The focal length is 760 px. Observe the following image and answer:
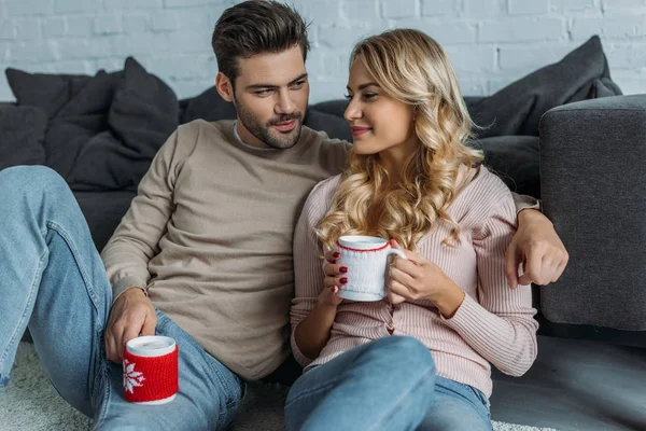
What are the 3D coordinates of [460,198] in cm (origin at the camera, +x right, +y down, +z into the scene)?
(25, -3, 135)

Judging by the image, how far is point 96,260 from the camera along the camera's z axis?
138 centimetres

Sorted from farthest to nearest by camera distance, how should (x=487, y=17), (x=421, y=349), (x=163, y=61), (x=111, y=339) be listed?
(x=163, y=61), (x=487, y=17), (x=111, y=339), (x=421, y=349)

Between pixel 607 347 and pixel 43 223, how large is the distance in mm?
1552

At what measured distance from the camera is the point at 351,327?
1.34 meters

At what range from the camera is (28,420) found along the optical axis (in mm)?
1693

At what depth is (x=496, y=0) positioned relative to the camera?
7.73ft

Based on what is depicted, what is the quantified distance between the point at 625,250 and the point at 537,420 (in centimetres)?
49

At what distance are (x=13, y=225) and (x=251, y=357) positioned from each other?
501mm

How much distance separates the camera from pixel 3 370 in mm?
1238

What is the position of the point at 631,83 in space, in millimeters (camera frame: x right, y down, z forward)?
(931, -398, 2281)

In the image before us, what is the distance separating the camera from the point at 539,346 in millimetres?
2143

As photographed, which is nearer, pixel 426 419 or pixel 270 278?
pixel 426 419

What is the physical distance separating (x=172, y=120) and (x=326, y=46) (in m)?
0.59

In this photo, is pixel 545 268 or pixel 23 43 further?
pixel 23 43

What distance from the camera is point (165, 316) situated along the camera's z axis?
4.80ft

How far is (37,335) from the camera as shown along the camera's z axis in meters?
1.38

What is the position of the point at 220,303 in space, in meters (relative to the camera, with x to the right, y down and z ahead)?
(-0.20, 0.17, 1.48)

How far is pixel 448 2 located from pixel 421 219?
4.29 feet

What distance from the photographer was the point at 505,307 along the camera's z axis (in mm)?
1316

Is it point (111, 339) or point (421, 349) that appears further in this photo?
point (111, 339)

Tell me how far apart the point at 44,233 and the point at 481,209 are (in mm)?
765

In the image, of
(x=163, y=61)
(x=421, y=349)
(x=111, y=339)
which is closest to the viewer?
(x=421, y=349)
